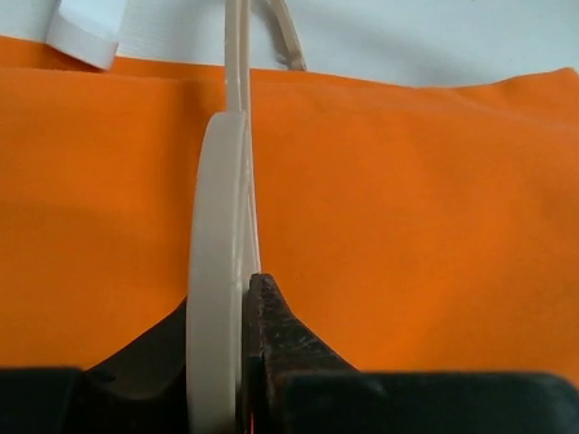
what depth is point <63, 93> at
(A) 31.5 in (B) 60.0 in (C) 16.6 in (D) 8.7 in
(D) 8.7 in
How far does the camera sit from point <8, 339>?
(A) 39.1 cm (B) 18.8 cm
(B) 18.8 cm
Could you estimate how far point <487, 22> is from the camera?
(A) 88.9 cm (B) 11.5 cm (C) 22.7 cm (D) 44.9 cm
(D) 44.9 cm
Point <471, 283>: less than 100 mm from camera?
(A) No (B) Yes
(A) No
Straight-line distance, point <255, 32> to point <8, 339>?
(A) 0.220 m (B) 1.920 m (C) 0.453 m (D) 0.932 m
(A) 0.220 m
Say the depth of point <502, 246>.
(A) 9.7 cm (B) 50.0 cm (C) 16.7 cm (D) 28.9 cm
(D) 28.9 cm
